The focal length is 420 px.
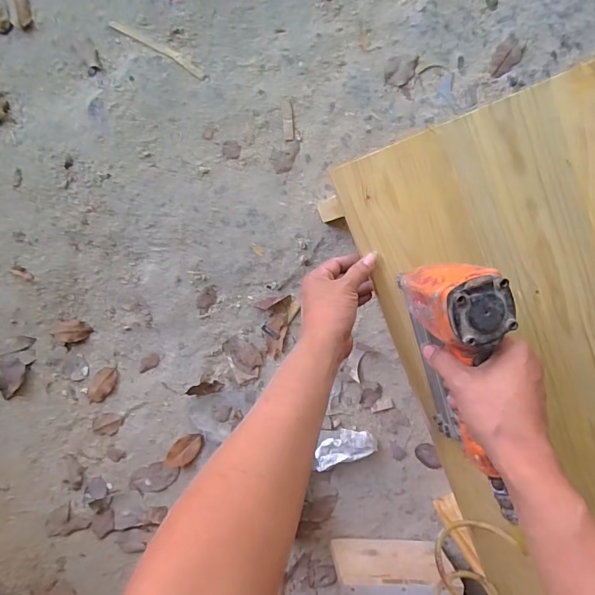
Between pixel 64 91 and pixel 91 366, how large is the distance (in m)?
0.556

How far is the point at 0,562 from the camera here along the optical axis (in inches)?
37.01

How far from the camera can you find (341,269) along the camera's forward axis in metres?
0.503

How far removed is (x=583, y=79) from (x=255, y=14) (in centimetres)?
61.7

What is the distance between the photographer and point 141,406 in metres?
0.923

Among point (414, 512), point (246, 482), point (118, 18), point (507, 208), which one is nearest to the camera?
point (246, 482)

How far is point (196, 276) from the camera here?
0.881 metres

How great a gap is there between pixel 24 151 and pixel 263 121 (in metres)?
0.468

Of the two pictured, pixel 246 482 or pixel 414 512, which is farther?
pixel 414 512

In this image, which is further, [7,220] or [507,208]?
[7,220]

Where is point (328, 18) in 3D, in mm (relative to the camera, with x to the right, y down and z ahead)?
(62, -556, 838)

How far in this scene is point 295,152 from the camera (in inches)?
34.18

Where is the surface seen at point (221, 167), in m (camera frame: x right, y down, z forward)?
(-0.154, -0.264, 0.855)

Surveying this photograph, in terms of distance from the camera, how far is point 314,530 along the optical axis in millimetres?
967

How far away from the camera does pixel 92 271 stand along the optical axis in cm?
87.2

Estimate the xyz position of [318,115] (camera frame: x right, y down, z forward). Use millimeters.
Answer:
(43, -370, 858)

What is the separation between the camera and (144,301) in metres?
0.893

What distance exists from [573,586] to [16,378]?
979mm

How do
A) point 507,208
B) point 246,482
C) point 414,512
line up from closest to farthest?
1. point 246,482
2. point 507,208
3. point 414,512

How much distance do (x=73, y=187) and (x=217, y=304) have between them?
1.199 ft

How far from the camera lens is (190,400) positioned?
92.2cm

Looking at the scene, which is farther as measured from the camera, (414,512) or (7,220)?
(414,512)

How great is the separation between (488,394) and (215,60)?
803mm
